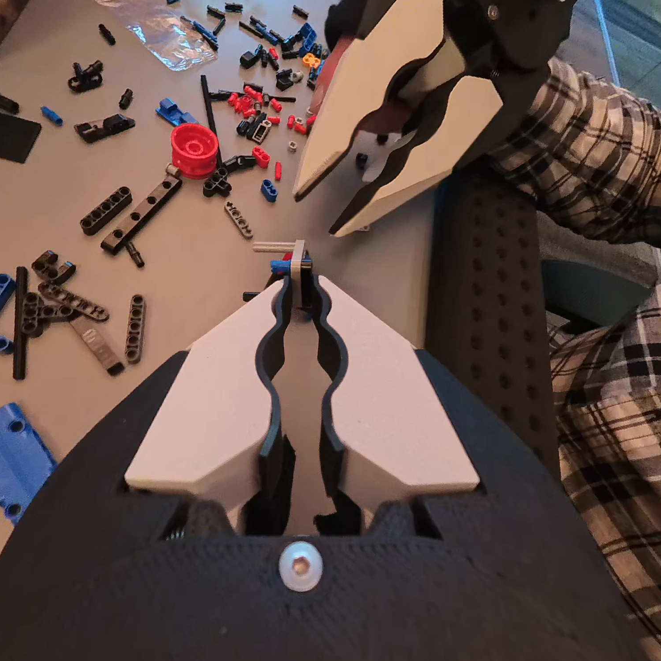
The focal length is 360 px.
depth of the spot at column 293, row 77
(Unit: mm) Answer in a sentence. From the viewpoint of this photo, the spot at column 293, row 77 is 308 millimeters away.
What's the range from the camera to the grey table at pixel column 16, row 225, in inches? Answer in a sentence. From the lens, the grey table at pixel column 16, row 225 is about 8 inches away.
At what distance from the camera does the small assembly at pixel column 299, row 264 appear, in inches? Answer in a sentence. Along the camera's viewing axis, the small assembly at pixel column 299, row 264 is 6 inches out.
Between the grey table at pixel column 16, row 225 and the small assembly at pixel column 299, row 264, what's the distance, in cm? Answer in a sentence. A string stretched from the grey table at pixel column 16, row 225 to the small assembly at pixel column 299, row 264 would measure 18 centimeters.
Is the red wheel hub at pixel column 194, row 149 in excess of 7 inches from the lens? yes
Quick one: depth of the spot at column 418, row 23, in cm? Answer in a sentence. In camera coordinates, the spot at column 418, row 23 has a depth of 15 centimeters.
